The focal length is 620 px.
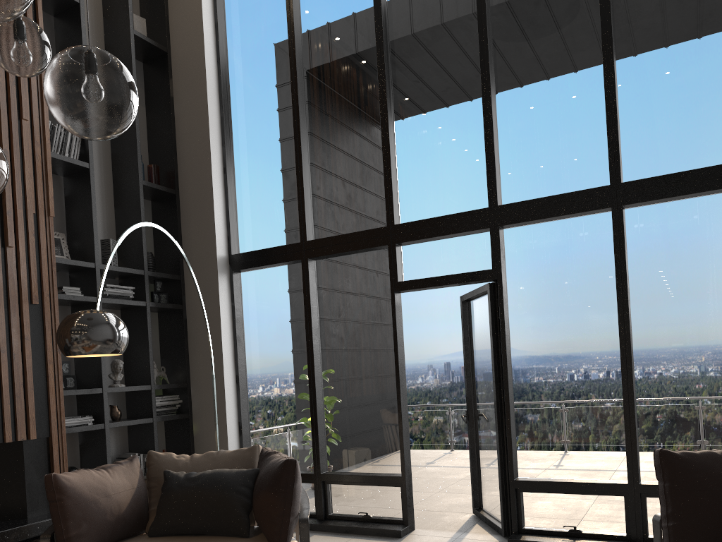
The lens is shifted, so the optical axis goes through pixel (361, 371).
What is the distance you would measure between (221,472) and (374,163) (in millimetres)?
2930

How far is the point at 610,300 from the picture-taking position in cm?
435

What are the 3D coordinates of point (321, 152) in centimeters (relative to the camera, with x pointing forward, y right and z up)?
(546, -35, 193)

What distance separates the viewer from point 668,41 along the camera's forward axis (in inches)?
163

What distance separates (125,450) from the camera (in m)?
5.63

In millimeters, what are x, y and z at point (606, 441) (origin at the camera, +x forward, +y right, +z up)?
(4389, 1747, -496)

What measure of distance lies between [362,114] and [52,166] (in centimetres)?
257

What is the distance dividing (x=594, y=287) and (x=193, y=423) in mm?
3766

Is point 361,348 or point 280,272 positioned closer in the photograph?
point 361,348

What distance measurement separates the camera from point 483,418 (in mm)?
5238

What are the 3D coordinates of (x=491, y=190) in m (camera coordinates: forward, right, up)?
(4.63, 0.98, 1.35)

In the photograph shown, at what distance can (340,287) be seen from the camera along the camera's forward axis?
17.7 ft

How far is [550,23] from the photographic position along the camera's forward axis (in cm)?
449

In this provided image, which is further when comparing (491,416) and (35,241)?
(491,416)

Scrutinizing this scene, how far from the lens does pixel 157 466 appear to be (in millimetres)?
4050

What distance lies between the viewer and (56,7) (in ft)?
16.7

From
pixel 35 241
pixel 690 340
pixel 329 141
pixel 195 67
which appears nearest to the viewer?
pixel 690 340

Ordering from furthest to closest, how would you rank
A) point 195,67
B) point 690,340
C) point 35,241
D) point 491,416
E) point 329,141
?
point 195,67
point 329,141
point 491,416
point 35,241
point 690,340

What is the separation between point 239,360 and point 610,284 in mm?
3321

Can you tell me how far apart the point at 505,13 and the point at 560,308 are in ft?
7.43

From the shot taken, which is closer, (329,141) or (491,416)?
(491,416)

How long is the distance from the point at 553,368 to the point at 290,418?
241 cm

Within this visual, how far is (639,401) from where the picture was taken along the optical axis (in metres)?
4.28
